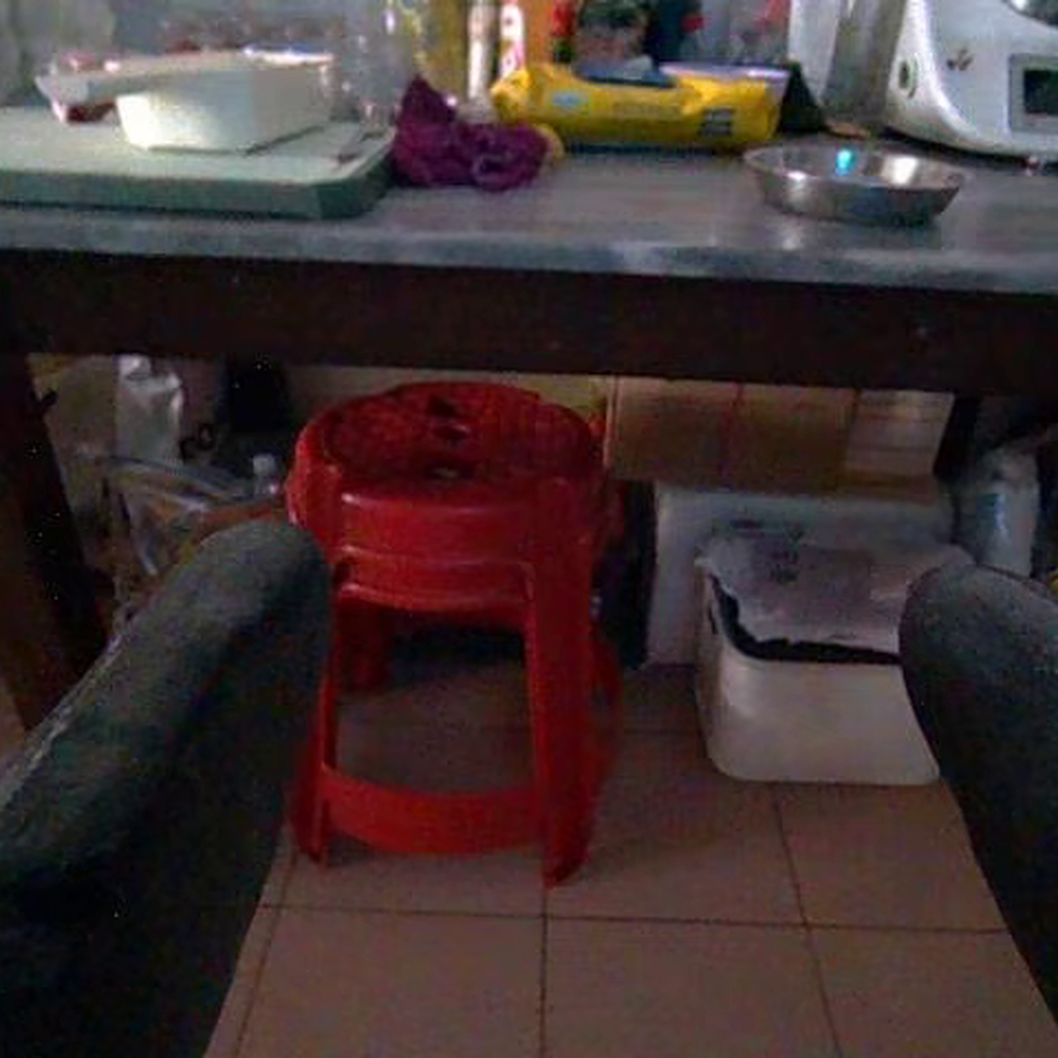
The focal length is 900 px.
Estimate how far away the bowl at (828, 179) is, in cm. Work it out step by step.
True span: about 13.4 cm
Endpoints: (753, 169), (953, 197)
Span in the image = sqrt((953 - 753)^2 + (197 - 169)^2) = 202 px
Distance from the camera = focal length * true span / span in the image = 900 * 13.4 / 202 = 59.7 cm
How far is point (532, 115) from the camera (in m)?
0.79
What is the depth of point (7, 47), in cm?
103.4
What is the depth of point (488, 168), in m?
0.66
